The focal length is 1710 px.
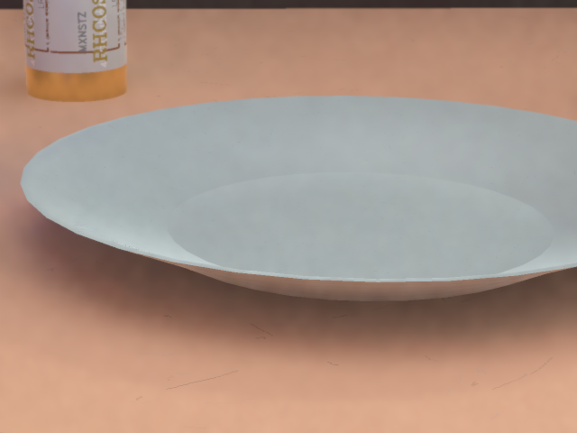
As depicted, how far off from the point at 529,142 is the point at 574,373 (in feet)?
0.721

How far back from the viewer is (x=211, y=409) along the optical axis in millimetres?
498

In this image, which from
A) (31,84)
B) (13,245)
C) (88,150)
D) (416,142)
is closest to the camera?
(13,245)

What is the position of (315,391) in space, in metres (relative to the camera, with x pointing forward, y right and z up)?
(0.511, 0.008, -0.052)

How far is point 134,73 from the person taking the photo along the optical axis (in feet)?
3.068

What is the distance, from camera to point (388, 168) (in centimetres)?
73.4

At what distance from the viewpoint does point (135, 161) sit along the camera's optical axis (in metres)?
0.704

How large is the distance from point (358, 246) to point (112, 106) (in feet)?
0.859

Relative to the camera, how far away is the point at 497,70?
95.3 cm

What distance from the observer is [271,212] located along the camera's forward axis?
67.4cm

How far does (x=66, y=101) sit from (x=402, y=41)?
249mm

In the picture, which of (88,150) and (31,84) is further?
(31,84)

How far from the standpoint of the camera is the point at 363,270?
1.993 feet

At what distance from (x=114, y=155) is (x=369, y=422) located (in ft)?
0.807

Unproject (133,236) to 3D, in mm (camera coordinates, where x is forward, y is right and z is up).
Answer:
(623, -56, -7)

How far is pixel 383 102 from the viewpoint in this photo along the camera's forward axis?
772 millimetres

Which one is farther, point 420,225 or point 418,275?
point 420,225
